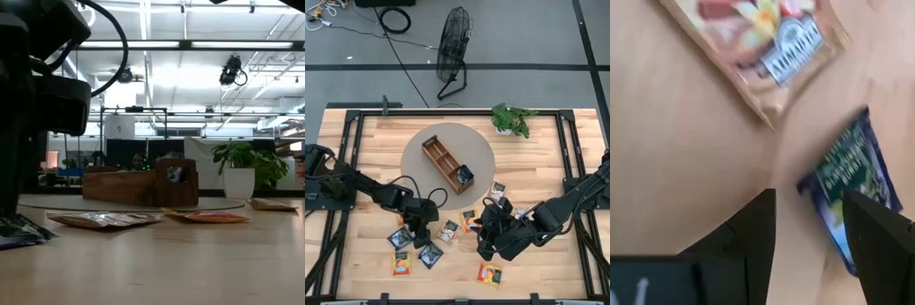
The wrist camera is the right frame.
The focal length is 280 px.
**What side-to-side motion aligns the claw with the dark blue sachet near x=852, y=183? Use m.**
0.022m right.

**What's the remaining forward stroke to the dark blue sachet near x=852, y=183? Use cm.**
2.4cm.

